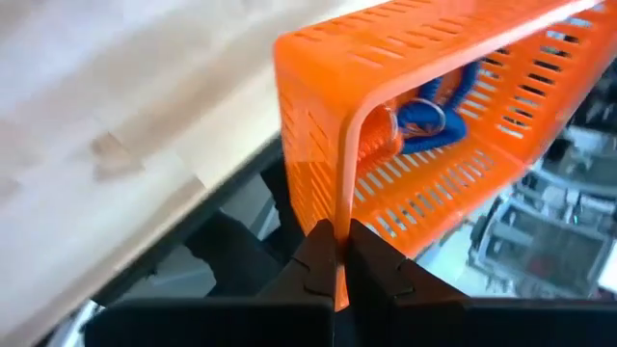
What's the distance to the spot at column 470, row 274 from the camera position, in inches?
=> ~103.4 inches.
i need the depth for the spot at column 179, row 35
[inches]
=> ~9.4 inches.
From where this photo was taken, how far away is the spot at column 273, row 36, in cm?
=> ~28.9 centimetres.
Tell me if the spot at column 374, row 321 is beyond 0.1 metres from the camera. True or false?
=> False.
